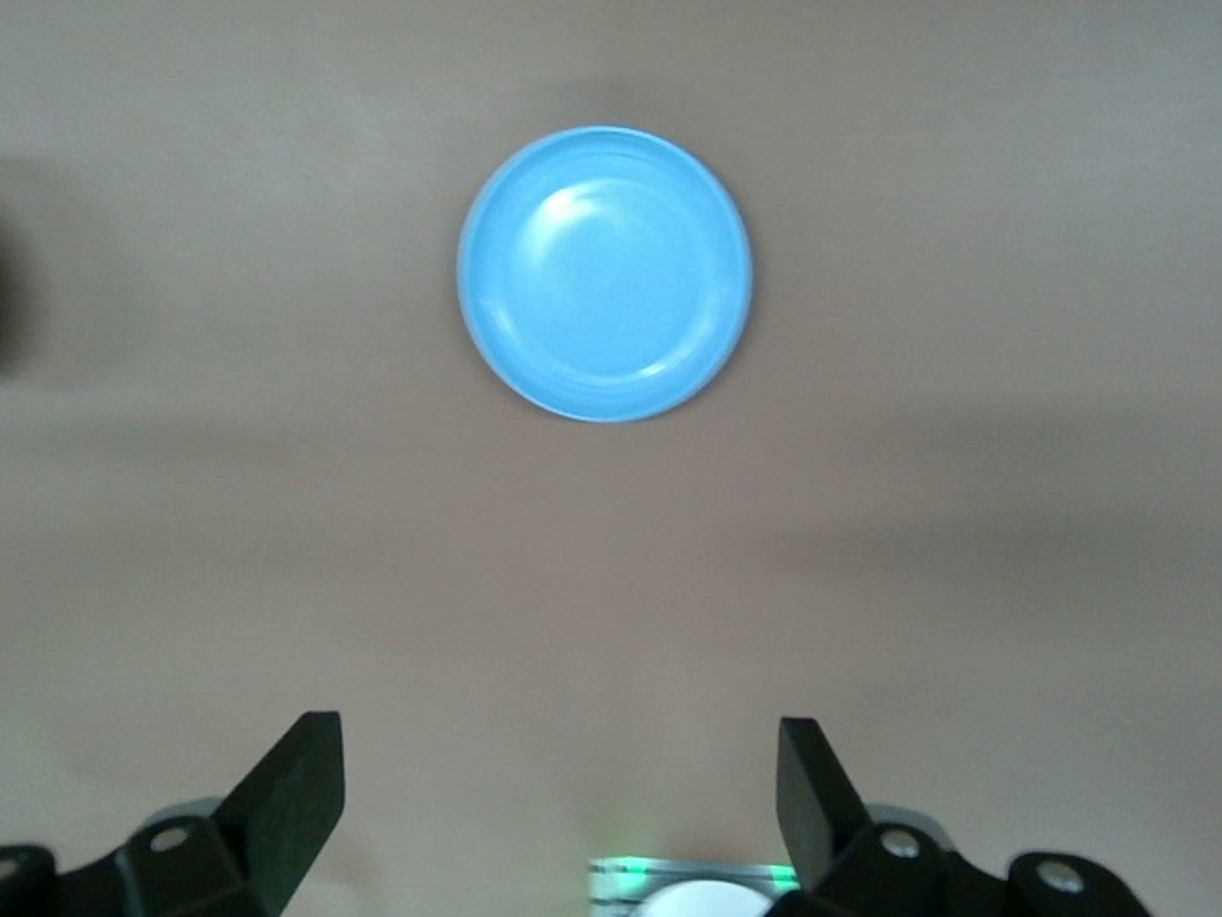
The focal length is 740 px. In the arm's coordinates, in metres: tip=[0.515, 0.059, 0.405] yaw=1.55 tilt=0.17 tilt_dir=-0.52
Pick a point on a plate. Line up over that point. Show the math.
Plate: at (604, 253)
Going straight down, the gripper lands at: (638, 404)
Error right in the image ≈ -0.025 m
Error up in the image ≈ 0.107 m
Image right, in the arm's axes = (cos(yaw), sin(yaw)) = (cos(1.55), sin(1.55)) = (0.021, 1.000)
Image up, in the arm's axes = (-sin(yaw), cos(yaw)) = (-1.000, 0.021)
Move = error right × image right + error up × image up = -0.025 × (0.021, 1.000) + 0.107 × (-1.000, 0.021) = (-0.108, -0.023) m
Goal = tip + move = (0.515, 0.059) + (-0.108, -0.023) = (0.407, 0.036) m
Distance to move = √((-0.108)² + (-0.023)²) = 0.110 m
Already lined up (within 0.02 m)? 0.110 ≥ 0.02, so no
